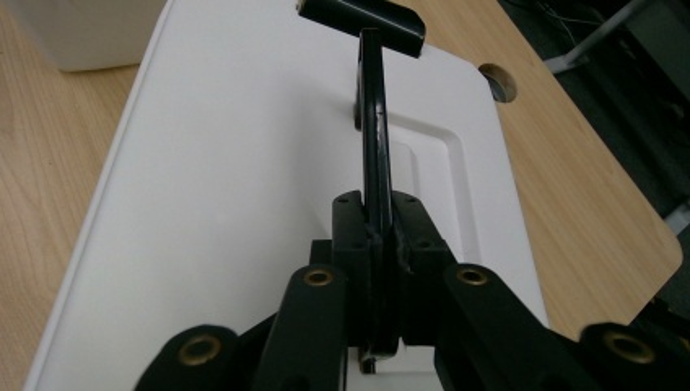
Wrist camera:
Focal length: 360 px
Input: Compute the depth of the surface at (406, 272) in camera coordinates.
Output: About 0.077 meters
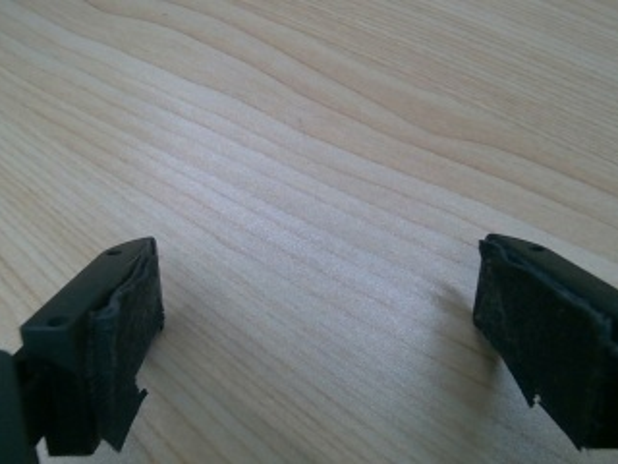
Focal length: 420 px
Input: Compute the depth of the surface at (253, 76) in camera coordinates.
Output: About 0.149 meters
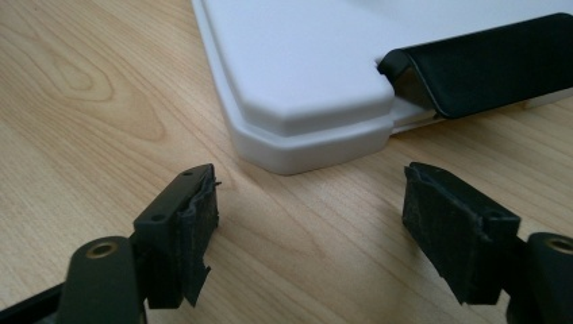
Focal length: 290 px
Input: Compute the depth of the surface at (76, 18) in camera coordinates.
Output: About 0.167 meters
